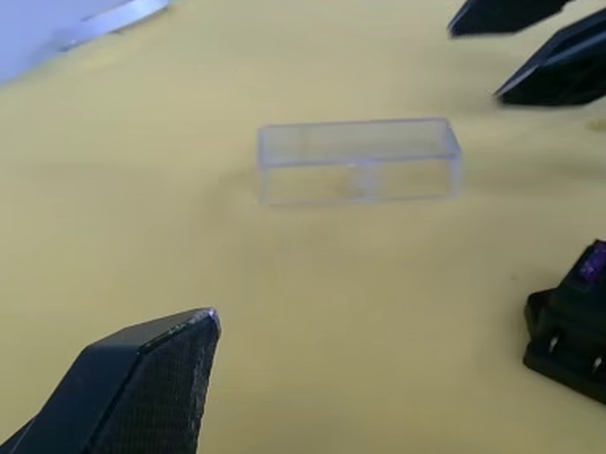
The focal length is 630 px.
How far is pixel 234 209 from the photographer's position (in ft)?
0.953

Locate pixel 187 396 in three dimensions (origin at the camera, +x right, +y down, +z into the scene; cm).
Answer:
(-1.6, 2.4, 8.8)

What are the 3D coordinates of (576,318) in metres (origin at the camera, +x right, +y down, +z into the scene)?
(0.086, 0.029, 0.186)

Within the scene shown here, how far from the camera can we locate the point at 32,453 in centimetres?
6.3

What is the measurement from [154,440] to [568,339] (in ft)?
0.511

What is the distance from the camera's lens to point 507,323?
8.70 inches

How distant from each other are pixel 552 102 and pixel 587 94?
0.043ft

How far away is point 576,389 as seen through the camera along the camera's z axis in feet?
0.631

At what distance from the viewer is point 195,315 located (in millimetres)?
97

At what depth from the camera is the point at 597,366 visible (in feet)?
0.606

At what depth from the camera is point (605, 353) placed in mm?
183

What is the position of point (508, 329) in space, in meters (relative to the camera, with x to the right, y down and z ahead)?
(0.075, 0.037, 0.218)

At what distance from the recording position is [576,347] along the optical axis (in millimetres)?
190

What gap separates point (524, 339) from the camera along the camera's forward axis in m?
0.215
